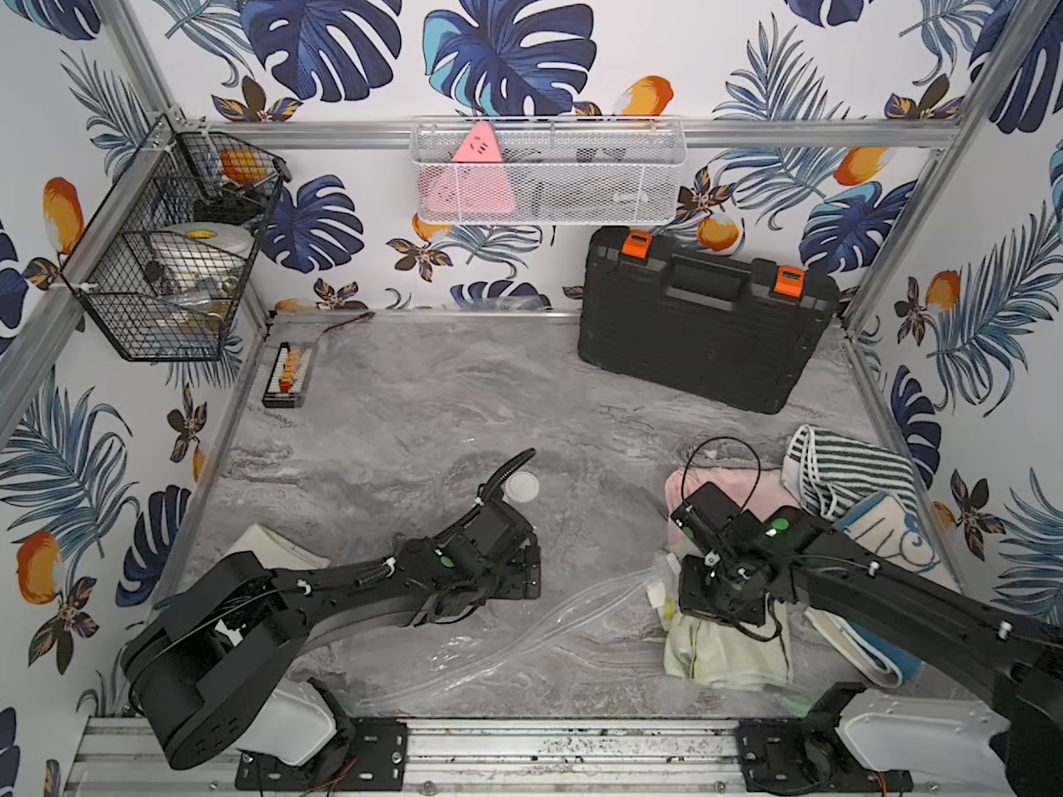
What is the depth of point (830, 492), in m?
0.925
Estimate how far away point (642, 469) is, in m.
1.017
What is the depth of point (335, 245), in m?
1.155
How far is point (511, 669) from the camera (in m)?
0.822
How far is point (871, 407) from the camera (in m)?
1.132
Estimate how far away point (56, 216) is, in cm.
72.1
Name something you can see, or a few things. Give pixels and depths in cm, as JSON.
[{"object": "black wire basket", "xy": [156, 274], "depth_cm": 85.9}, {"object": "pink triangular object", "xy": [477, 183], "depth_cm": 91.1}, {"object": "small black battery box", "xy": [286, 381], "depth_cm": 111.2}, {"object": "black plastic tool case", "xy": [748, 335], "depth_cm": 93.6}]
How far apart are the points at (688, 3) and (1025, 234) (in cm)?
54.9
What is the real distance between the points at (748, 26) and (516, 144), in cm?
35.3
